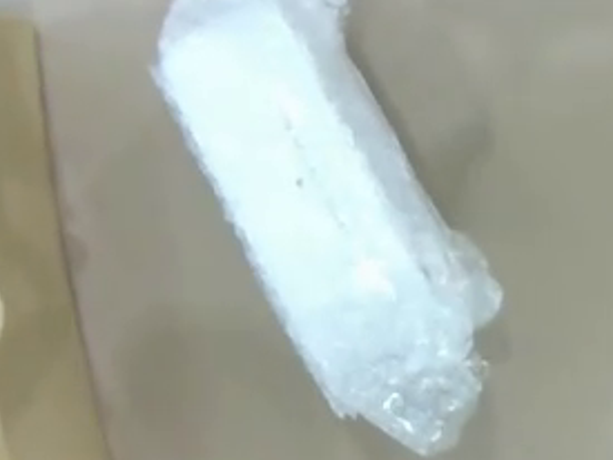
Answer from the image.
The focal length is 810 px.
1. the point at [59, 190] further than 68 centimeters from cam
no
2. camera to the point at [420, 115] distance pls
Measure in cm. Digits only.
33.7
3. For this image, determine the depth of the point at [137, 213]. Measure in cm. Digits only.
37.0
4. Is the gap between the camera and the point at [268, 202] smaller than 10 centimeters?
no
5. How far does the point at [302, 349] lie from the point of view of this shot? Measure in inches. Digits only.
11.0
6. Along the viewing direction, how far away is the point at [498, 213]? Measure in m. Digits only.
0.334
